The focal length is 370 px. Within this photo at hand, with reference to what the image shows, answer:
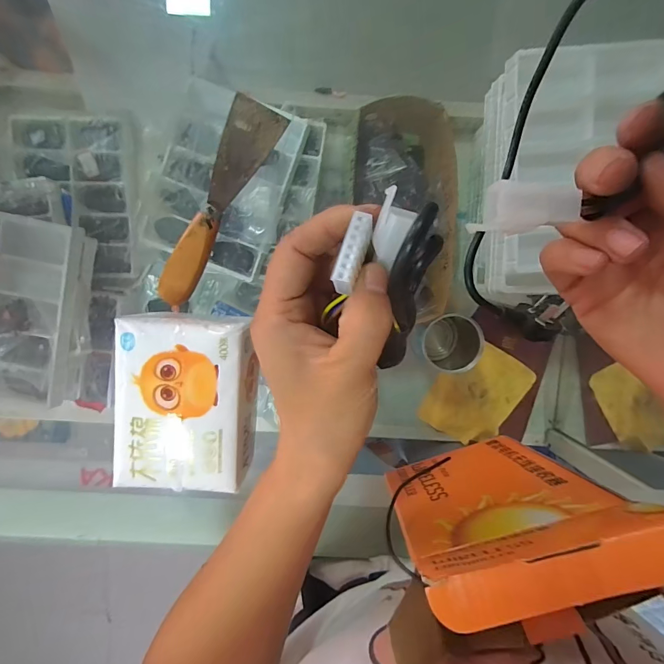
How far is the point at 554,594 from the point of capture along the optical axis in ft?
0.437

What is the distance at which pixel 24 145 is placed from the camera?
562mm

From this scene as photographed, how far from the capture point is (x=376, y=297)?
0.145 metres

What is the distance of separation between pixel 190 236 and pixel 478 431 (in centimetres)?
54.8

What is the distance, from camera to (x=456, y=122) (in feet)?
1.940

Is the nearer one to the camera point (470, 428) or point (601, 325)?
point (601, 325)

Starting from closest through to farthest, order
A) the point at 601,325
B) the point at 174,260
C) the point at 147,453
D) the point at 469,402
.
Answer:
1. the point at 601,325
2. the point at 147,453
3. the point at 174,260
4. the point at 469,402

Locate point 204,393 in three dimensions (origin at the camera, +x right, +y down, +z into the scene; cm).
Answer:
(-8.3, 4.0, 24.2)

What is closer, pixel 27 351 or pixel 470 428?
pixel 27 351

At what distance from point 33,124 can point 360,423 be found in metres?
0.691

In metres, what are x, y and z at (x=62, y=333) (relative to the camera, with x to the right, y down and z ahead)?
(-0.351, 0.002, 0.485)

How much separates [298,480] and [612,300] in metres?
0.164

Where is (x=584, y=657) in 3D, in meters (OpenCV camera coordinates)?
(0.124, 0.160, 0.183)

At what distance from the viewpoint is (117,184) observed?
56.6 cm

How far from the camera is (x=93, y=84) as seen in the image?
523mm

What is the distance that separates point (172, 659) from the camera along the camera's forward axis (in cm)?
21.3

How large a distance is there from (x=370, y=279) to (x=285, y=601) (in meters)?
0.207

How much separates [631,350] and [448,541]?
0.126m

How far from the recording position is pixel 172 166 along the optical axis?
52.3 centimetres

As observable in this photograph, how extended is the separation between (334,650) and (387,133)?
57.5 cm

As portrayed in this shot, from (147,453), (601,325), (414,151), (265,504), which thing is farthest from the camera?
(414,151)

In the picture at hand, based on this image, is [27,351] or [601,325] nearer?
[601,325]

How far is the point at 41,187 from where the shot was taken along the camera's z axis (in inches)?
19.24
